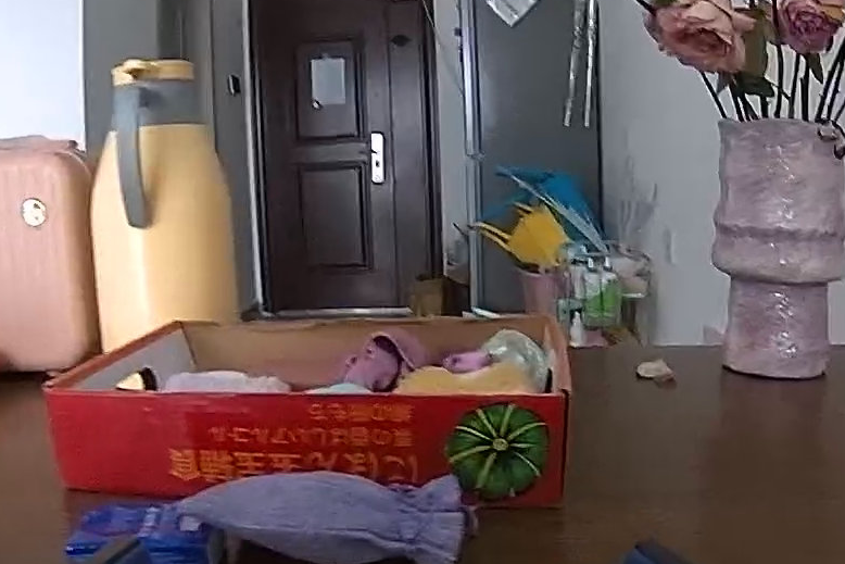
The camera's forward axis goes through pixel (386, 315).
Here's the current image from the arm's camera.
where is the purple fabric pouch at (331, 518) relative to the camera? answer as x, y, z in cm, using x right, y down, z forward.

(-2.8, 7.7, 37.8)

